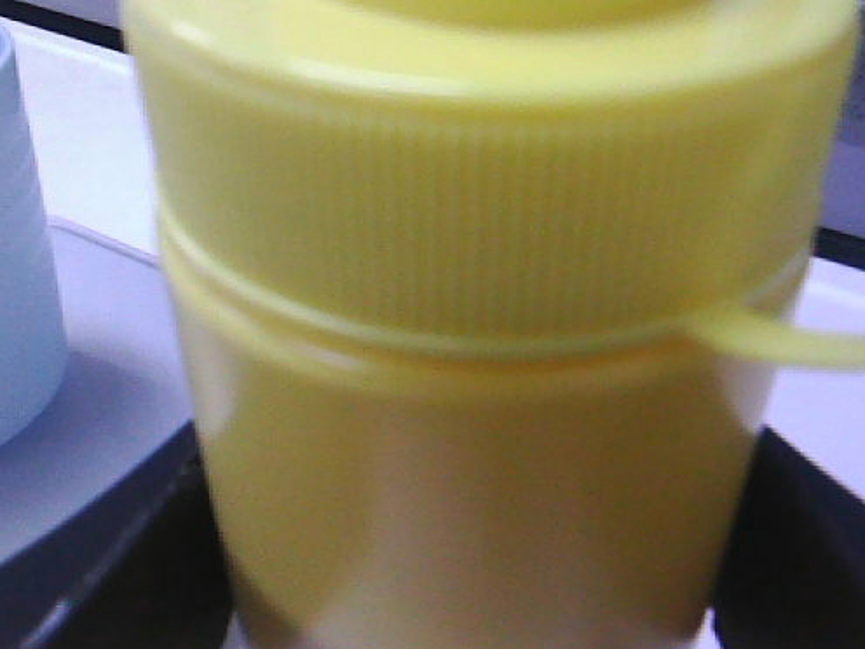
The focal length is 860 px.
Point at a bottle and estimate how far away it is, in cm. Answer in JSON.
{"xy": [496, 93], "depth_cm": 5.2}
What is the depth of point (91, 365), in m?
0.219
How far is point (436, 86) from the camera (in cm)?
5.2
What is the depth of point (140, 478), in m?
0.083
